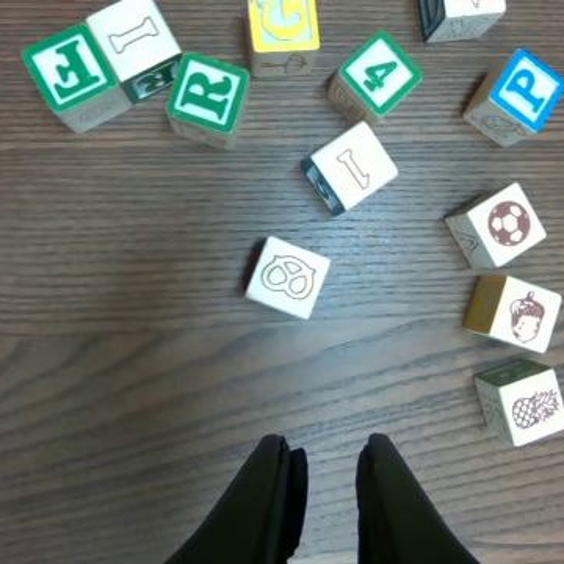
**After a horizontal flip of the picture, would the pineapple block at pixel (519, 386) sit further to the left or right than the green-faced cube at pixel (379, 75)?**
left

**If I tell the robot to shift its gripper rightward in the camera frame, will that help it reach the pineapple block at pixel (519, 386)?**
yes

**If the robot grabbed the green-faced cube at pixel (379, 75) when it meant to grab the white cube at pixel (289, 276), did it err to the left or right?**
right

**For a loop over y counting up from 0 in top-left-origin pixel coordinates, which is reached first, the white cube at pixel (289, 276) or the green-faced cube at pixel (379, 75)?**
the green-faced cube

